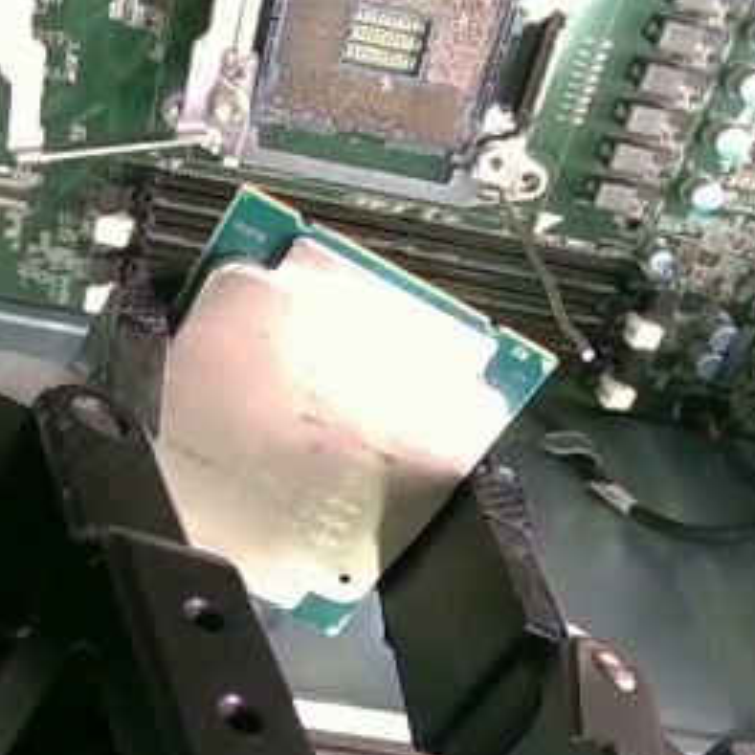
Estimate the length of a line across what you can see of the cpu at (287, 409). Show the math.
Actual span ≈ 4.2 cm
Edge pixels: (170, 343), (442, 498)
Span in the image = √((442 − 170)² + (498 − 343)²) = 313 px
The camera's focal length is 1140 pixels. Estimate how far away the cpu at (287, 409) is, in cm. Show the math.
Distance from the camera = focal length × actual span / span in the image = 1140 × 4.2 / 313 = 15.3 cm
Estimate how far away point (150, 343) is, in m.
0.139
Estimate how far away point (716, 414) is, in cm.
33.1
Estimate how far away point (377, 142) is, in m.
0.296
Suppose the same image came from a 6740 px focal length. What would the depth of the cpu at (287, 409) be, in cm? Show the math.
Distance from the camera = focal length × actual span / span in the image = 6740 × 4.2 / 313 = 90.4 cm
